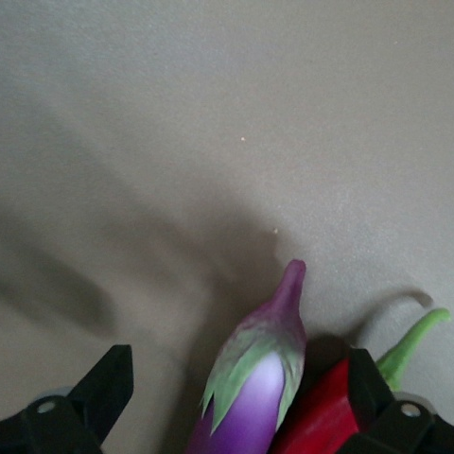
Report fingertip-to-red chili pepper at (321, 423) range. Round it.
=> I estimate 4 cm.
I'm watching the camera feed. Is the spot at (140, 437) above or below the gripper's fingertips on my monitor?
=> The spot at (140, 437) appears below the gripper's fingertips in the photo.
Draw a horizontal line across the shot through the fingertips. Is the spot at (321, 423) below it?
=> Yes.
